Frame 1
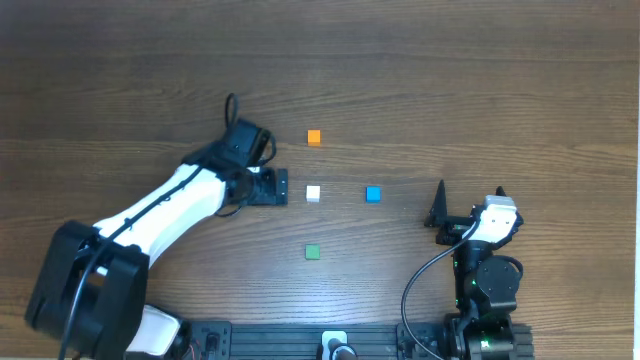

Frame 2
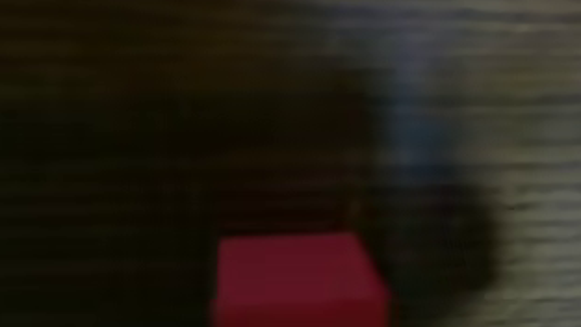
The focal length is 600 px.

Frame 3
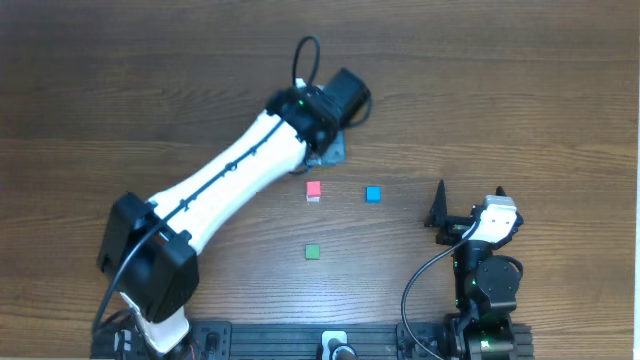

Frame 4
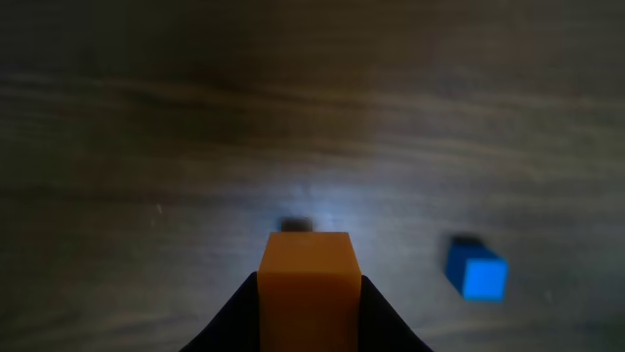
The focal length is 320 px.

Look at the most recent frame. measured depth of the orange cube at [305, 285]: 0.081 m
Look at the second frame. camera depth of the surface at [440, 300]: 0.120 m
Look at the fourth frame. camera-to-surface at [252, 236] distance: 0.223 m
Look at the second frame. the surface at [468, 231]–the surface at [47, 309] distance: 0.082 m
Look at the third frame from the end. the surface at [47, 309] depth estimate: 0.116 m
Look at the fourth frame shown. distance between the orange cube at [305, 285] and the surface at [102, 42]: 0.209 m
